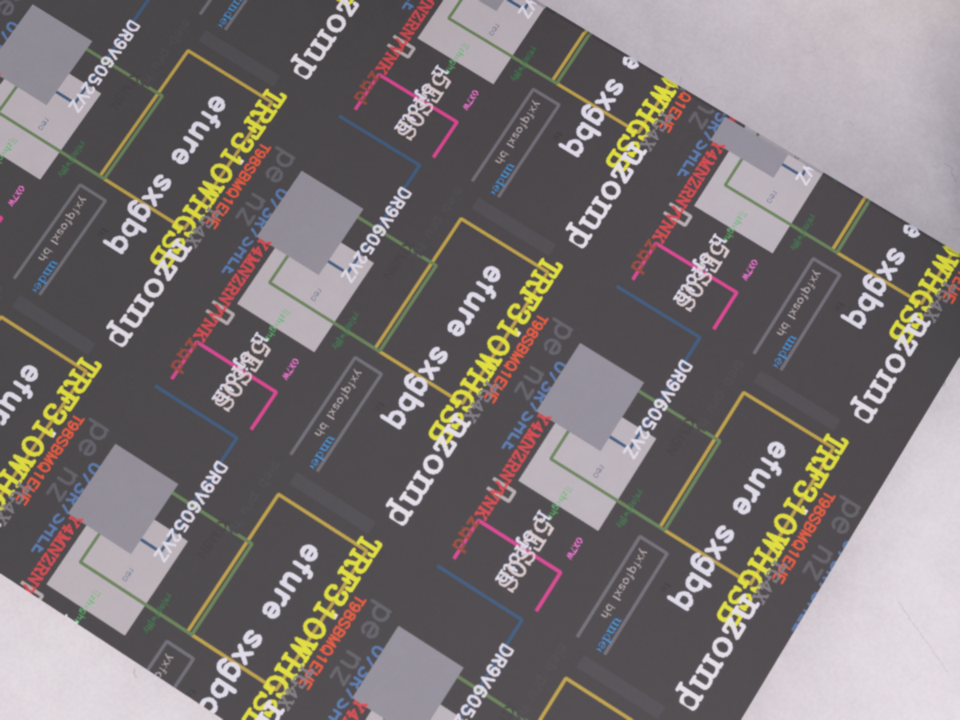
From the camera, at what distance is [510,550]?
1.335 ft

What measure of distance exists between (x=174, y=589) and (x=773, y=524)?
0.385 ft

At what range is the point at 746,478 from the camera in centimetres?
41.0

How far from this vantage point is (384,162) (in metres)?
0.423

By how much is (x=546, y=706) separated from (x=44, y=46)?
0.168m

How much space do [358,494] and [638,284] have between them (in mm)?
70

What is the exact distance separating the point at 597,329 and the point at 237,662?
96 millimetres

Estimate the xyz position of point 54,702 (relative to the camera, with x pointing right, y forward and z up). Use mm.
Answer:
(-87, 428, -70)

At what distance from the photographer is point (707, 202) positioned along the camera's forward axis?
1.383ft

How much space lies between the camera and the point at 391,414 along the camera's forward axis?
413 millimetres

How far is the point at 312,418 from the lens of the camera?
41.2 cm

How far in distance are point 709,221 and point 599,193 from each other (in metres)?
0.023

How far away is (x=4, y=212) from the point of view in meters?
0.421

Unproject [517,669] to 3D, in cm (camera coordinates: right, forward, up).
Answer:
(0.7, 40.2, -5.9)

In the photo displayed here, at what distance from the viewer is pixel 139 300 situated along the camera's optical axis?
41.7 cm

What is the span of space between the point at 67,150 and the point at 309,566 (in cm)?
9.8

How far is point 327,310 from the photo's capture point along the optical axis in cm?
41.7

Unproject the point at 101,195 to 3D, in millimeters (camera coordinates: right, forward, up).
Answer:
(-76, 422, 33)
